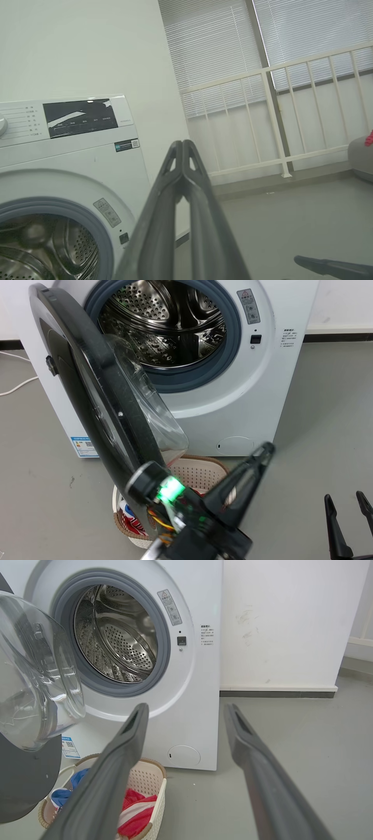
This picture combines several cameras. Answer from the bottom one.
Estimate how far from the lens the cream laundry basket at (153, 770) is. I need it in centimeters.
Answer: The depth is 59.1 centimeters.
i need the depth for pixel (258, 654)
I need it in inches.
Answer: Estimated at 41.4 inches.
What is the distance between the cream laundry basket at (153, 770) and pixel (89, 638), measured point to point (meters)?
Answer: It's about 0.631 meters.
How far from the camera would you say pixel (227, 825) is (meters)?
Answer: Maybe 0.560 meters.
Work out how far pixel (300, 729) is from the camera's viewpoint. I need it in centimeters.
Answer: Depth: 89.7 centimeters.
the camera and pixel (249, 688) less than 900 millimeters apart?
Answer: no
